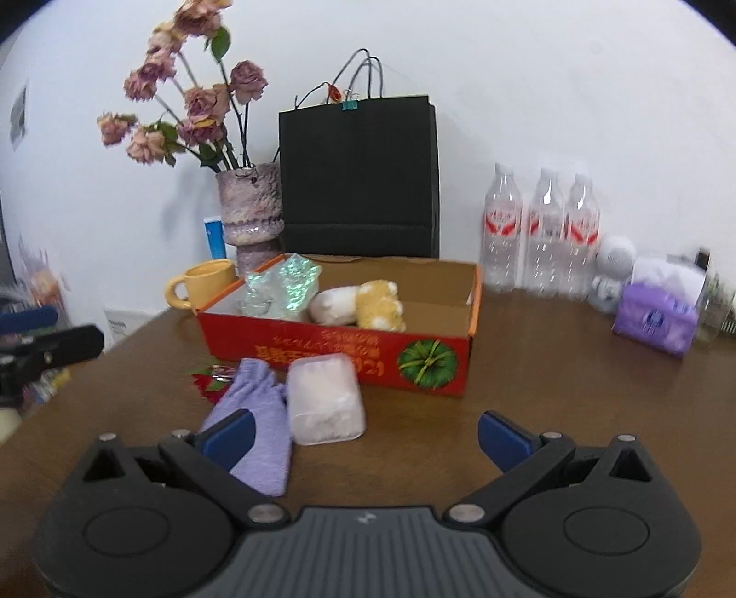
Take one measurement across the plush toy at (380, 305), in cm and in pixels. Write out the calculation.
Actual size ≈ 5.9 cm
Opposite edges: (355, 305), (402, 305)
Apparent size = 402 − 355 = 47 px
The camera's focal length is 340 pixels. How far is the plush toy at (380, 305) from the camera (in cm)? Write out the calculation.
Depth = focal length × actual size / apparent size = 340 × 5.9 / 47 = 42.7 cm
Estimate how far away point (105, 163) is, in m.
0.75
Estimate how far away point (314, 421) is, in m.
0.28
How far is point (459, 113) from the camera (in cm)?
48.4
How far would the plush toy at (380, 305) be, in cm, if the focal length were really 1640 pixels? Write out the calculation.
Depth = focal length × actual size / apparent size = 1640 × 5.9 / 47 = 205.9 cm
